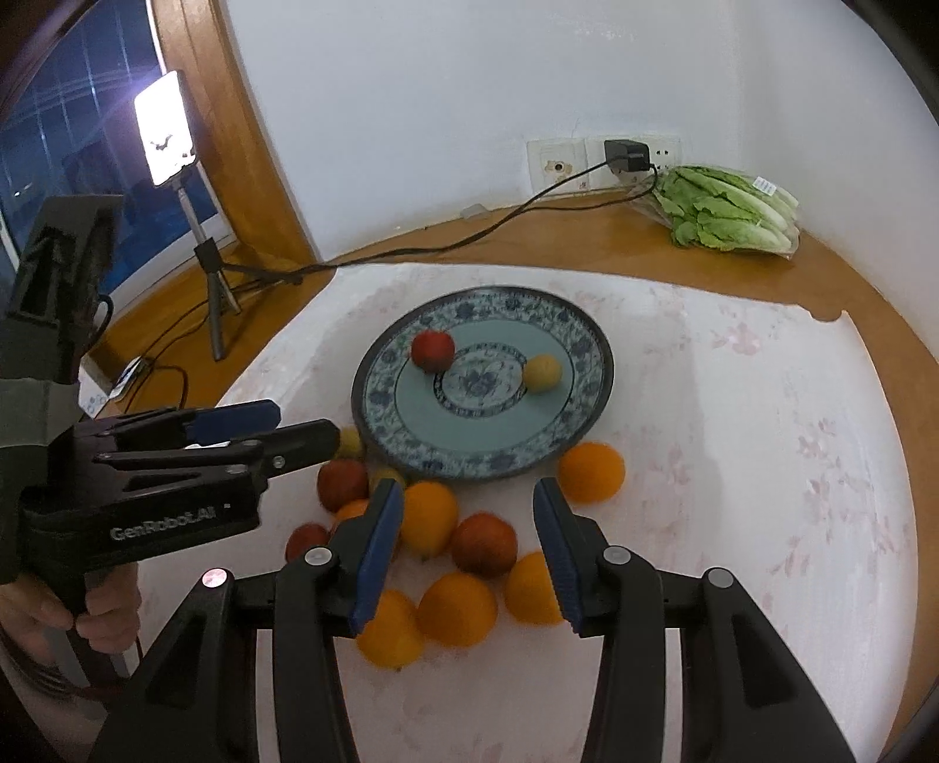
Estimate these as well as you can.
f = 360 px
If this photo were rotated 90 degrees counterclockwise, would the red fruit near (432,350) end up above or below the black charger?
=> Below.
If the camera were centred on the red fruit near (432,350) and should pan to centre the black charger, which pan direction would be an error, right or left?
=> Left.
